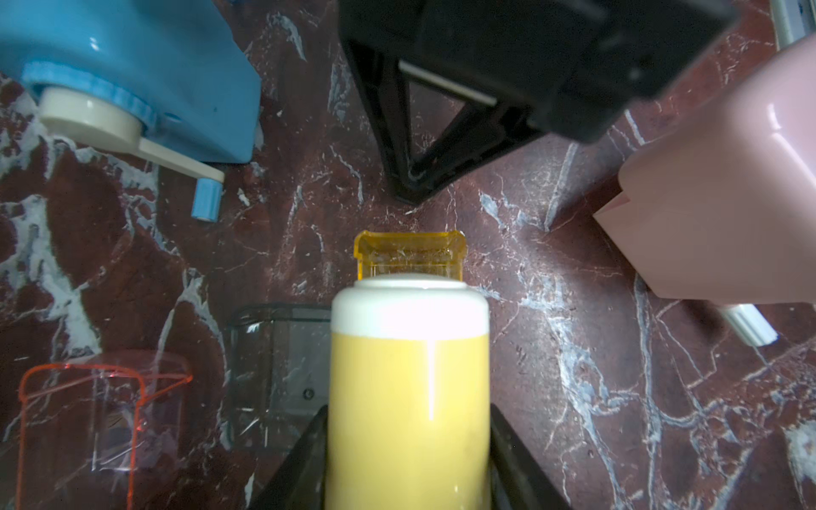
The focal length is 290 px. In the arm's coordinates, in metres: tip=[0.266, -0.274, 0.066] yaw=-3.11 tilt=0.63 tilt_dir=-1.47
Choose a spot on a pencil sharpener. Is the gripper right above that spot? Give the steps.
Pencil sharpener: at (409, 388)
Spot straight below the gripper: (407, 414)
Offset right in the picture: about 0.002 m
Offset up in the picture: about 0.016 m
Picture right, in the arm's axes = (cos(yaw), sin(yaw)) = (cos(-3.11), sin(-3.11)) = (-1.000, -0.032)
Picture up, in the arm's axes = (-sin(yaw), cos(yaw)) = (0.032, -1.000)
Move = offset right * picture right + offset up * picture up = 0.002 * (-1.000, -0.032) + 0.016 * (0.032, -1.000) = (-0.001, -0.016) m
Target = tip + move = (0.266, -0.274) + (-0.001, -0.016) = (0.265, -0.290) m
Distance to move = sqrt((-0.001)^2 + (-0.016)^2) = 0.016 m
Lined up (within 0.02 m)? 0.016 < 0.02, so yes
